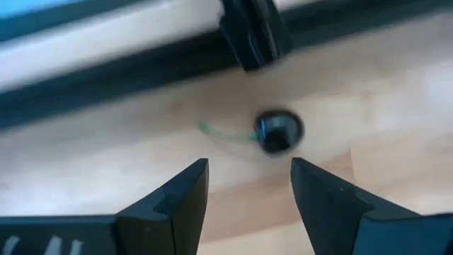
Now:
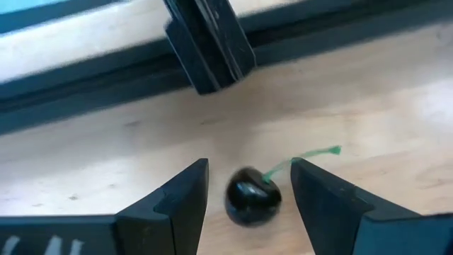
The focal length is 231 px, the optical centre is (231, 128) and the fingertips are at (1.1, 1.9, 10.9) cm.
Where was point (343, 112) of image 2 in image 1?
[360, 91]
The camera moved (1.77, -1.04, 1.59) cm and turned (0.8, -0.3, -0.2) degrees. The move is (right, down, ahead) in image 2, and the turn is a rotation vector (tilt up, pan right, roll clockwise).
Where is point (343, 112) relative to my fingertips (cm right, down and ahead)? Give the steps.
Same point in image 1: (360, 91)
Lens distortion: small
Corrected for the turn = (360, 91) rotated by (-0.8, 0.3, 0.2) degrees = (361, 95)
Shift in x = 361 - 343 = 18 px
Pixels from centre = 361 - 231 = 130 px
Depth = (focal length * move right - pixels from centre * move ahead) / shift = (231 * 1.77 - 130 * 1.59) / 18 = (408.87 - 206.7) / 18 = 202.17 / 18 = 11.2 cm
Right of the camera = (x - centre x) * depth / focal length = (343 - 231) * 11.2 / 231 = 5.4 cm
Down from the camera = (y - centre y) * depth / focal length = (112 - 128) * 11.2 / 231 = -0.8 cm
Offset = (right, down, depth) - fingertips = (5.4, -0.8, 11.2) - (1.1, 1.9, 10.9) = (4.3, -2.7, 0.3) cm
If I closed now, would that point be between the fingertips? no
